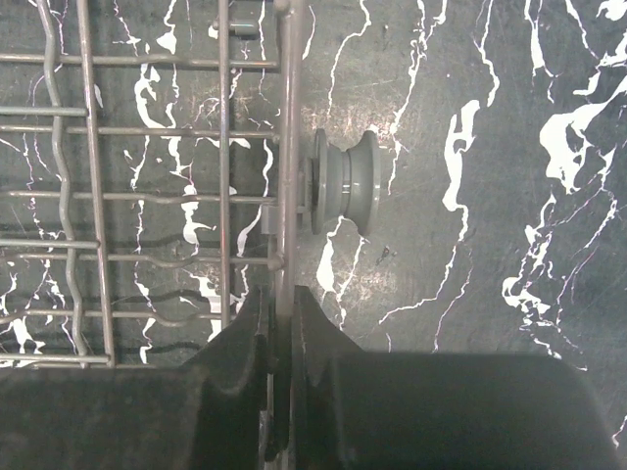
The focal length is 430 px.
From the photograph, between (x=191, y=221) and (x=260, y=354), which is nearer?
(x=260, y=354)

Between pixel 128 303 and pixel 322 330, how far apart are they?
0.147 meters

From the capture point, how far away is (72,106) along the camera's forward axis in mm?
184

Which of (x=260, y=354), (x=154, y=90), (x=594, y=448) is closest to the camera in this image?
(x=594, y=448)

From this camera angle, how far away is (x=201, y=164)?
19.6cm

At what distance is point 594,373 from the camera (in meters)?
0.248

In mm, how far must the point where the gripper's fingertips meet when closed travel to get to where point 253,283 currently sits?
67

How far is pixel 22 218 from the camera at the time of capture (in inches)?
7.62

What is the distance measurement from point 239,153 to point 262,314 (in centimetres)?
10.8

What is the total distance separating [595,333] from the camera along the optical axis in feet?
0.792

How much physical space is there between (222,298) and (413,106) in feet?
0.429

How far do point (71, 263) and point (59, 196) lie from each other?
0.110 feet

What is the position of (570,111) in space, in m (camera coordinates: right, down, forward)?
(0.122, -0.059, 0.209)

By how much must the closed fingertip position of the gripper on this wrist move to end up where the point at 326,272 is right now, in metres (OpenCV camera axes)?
(0.023, 0.000, 0.068)

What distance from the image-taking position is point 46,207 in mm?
193

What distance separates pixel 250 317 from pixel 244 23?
137mm

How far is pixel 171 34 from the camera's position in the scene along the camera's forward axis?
18.1cm

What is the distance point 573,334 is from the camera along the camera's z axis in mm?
240

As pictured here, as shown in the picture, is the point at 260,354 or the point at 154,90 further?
the point at 154,90

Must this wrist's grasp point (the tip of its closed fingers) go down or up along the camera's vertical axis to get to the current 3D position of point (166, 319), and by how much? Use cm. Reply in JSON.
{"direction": "down", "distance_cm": 2.4}

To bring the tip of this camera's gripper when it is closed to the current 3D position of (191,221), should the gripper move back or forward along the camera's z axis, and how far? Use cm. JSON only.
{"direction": "forward", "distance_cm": 5.4}

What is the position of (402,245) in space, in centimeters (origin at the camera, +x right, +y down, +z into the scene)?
(4.4, 0.5, 21.7)

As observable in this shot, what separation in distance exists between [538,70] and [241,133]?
0.141 meters

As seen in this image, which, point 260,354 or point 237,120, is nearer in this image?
point 260,354

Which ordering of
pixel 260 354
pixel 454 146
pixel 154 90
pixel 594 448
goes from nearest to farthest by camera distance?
pixel 594 448 → pixel 260 354 → pixel 154 90 → pixel 454 146

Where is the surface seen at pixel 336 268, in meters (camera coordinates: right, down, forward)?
(0.011, 0.017, 0.216)

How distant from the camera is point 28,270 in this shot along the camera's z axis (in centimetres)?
20.0
